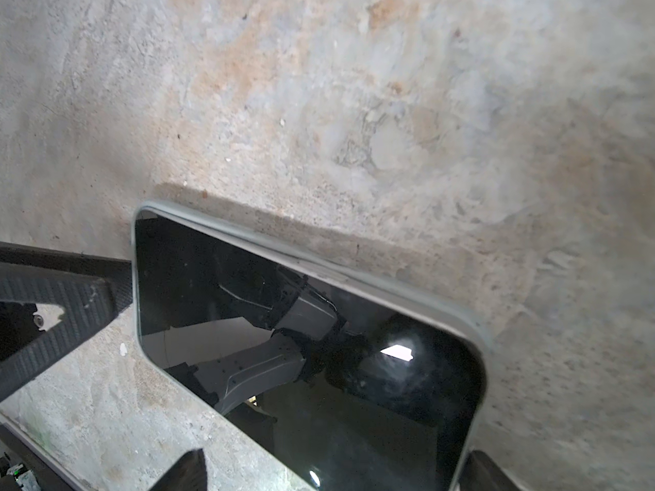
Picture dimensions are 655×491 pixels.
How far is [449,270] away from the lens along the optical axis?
96mm

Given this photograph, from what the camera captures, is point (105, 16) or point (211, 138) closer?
point (211, 138)

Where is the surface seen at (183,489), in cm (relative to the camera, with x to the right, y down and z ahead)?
(-3.2, 5.2, 7.4)

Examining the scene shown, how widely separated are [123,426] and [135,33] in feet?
0.68

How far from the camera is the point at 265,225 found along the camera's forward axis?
129 millimetres

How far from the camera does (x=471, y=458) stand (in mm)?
84

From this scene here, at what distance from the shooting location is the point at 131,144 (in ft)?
0.54

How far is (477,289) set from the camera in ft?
0.30

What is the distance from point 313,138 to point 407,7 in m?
0.04

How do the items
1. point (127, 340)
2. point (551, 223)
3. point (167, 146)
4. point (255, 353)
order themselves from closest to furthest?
point (551, 223) < point (255, 353) < point (167, 146) < point (127, 340)

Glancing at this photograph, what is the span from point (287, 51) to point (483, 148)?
0.07 meters

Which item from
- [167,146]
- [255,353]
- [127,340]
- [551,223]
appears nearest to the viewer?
[551,223]

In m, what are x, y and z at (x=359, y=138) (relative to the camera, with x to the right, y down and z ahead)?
(0.009, -0.029, 0.105)

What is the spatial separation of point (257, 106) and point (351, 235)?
54mm

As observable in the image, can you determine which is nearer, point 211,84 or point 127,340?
point 211,84

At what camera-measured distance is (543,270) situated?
0.09 meters

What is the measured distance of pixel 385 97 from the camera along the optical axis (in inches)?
3.93

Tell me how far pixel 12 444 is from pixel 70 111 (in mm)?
331

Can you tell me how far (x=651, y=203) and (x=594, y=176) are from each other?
0.038ft

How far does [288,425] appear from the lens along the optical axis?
0.12 m

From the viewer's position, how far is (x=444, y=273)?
0.318ft

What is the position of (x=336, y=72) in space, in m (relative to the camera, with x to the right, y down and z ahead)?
(0.002, -0.047, 0.107)

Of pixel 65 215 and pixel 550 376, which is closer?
pixel 550 376
